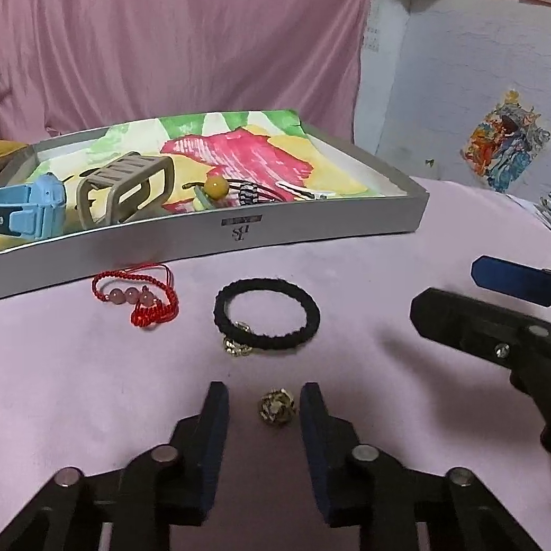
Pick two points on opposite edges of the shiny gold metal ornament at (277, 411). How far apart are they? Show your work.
True size ≈ 1.5 cm
Endpoints: (277, 389), (277, 426)
Size in pixels = 426 − 389 = 37 px
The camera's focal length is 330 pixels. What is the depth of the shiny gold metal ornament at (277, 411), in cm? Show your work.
Distance = focal length × true size ÷ size in pixels = 330 × 1.5 ÷ 37 = 13.4 cm
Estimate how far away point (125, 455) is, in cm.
10.3
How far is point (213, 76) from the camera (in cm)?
97.8
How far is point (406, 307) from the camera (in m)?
0.181
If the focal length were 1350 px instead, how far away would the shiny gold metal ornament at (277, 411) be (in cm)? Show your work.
Distance = focal length × true size ÷ size in pixels = 1350 × 1.5 ÷ 37 = 54.7 cm
